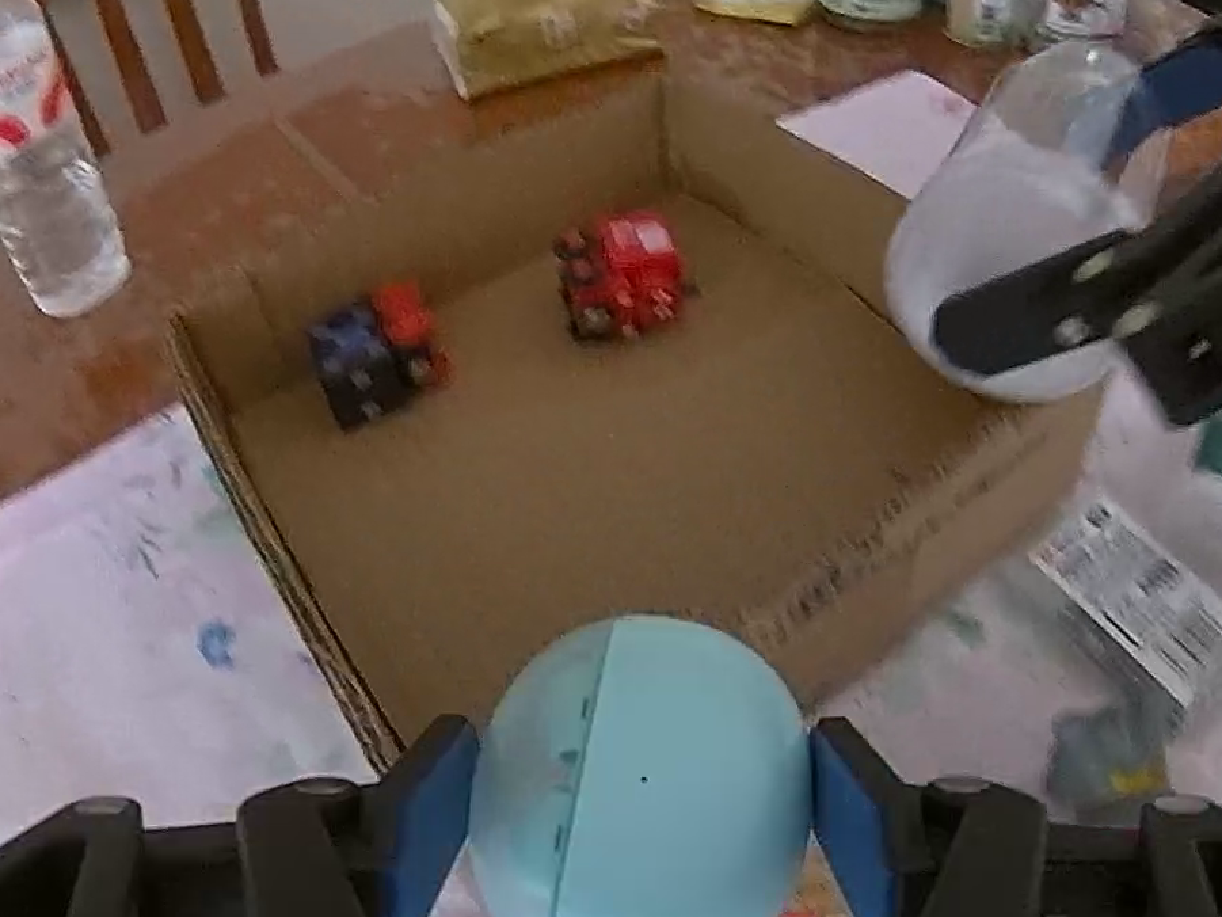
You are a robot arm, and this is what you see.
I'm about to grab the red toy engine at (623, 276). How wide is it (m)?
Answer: 0.050 meters
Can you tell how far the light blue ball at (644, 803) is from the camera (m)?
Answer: 0.129 meters
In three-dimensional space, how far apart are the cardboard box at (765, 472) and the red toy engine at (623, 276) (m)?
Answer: 0.098 meters
